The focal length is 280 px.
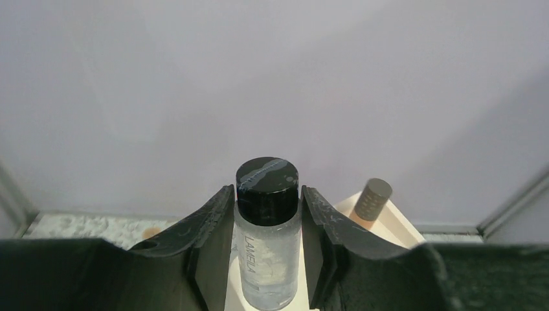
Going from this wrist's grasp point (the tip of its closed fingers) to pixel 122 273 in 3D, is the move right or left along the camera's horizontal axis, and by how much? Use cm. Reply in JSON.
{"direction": "left", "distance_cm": 1.9}

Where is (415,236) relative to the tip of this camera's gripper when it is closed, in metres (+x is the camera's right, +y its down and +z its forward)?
(0.203, 0.094, 0.248)

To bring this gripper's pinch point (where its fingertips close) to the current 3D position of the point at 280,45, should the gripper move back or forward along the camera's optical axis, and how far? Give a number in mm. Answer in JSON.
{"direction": "forward", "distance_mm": 270}

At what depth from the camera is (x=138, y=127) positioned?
493 millimetres

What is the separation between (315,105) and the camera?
0.494 meters

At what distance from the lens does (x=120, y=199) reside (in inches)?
24.07

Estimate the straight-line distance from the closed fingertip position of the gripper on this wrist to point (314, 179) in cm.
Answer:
48.1

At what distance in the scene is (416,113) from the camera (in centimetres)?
52.4

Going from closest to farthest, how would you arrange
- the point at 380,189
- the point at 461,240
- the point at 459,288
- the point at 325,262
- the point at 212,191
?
the point at 459,288
the point at 325,262
the point at 380,189
the point at 212,191
the point at 461,240

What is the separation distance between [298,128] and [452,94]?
0.288 meters

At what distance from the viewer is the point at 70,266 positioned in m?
0.031

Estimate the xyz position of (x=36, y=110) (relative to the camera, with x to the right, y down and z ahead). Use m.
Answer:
(-0.394, -0.079, 0.453)

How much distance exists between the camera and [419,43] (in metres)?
0.435

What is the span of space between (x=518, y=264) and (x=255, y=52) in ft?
1.414

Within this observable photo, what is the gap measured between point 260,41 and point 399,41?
0.706 feet

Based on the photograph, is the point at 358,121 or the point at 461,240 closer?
the point at 358,121

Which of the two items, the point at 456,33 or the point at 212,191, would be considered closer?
the point at 456,33

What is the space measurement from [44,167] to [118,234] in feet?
0.638

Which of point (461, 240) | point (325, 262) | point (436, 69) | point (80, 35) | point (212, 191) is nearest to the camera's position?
point (325, 262)

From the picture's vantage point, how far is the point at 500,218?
0.764 metres

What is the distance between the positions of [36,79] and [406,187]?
74.8cm

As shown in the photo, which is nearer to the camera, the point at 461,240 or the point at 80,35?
the point at 80,35

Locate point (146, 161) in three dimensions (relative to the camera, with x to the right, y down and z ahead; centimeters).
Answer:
(-25.5, 0.6, 54.6)

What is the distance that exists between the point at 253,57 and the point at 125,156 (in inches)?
12.34

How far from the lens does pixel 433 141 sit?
57.5 centimetres

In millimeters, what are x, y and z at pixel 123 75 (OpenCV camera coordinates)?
(-236, -128, 427)

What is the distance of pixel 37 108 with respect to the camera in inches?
17.76
